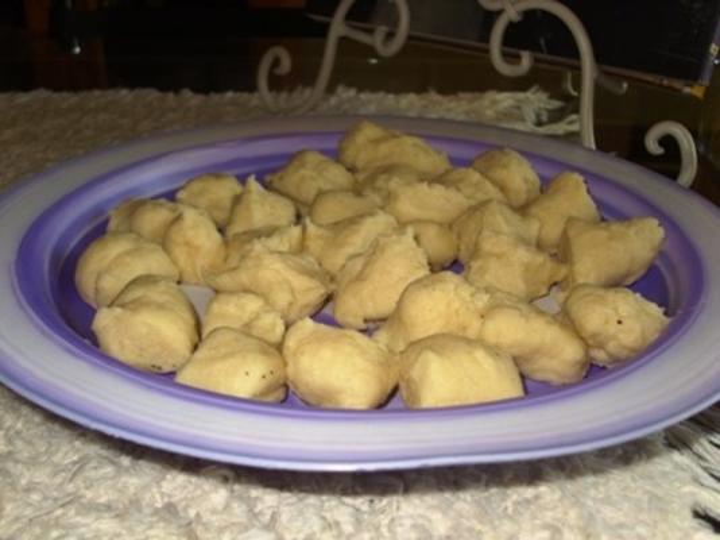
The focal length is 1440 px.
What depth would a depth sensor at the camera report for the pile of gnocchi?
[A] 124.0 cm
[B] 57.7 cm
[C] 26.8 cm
B
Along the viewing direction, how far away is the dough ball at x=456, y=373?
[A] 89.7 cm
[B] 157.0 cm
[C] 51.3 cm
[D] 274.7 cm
C
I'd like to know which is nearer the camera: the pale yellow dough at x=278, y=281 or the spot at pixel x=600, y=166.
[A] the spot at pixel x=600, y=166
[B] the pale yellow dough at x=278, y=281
B
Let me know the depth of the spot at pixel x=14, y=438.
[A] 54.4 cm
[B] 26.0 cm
A
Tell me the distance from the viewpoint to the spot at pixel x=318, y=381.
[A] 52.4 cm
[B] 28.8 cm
A
